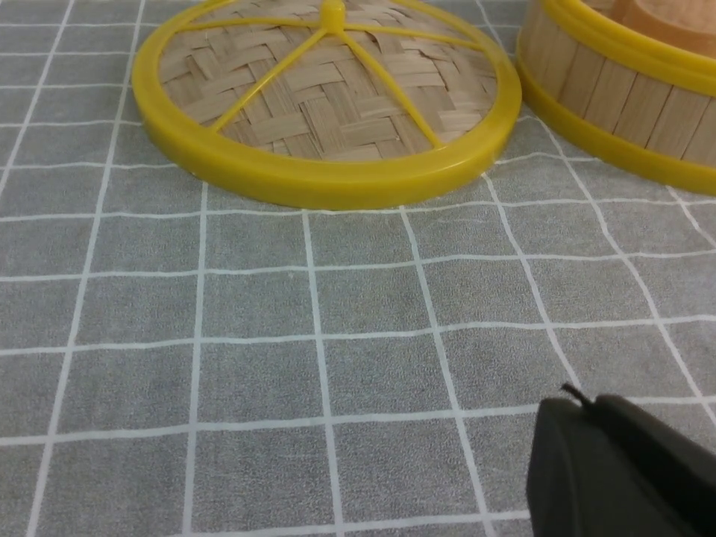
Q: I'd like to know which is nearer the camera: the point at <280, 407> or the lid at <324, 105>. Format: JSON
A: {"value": "point at <280, 407>"}
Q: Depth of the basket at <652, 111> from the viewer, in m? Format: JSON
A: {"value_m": 0.338}
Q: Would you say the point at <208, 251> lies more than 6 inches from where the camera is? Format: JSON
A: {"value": true}
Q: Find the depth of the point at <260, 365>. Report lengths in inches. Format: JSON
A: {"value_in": 9.8}
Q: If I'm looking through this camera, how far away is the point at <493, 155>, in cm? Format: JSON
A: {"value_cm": 34.9}
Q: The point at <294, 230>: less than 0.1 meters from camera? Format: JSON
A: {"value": false}
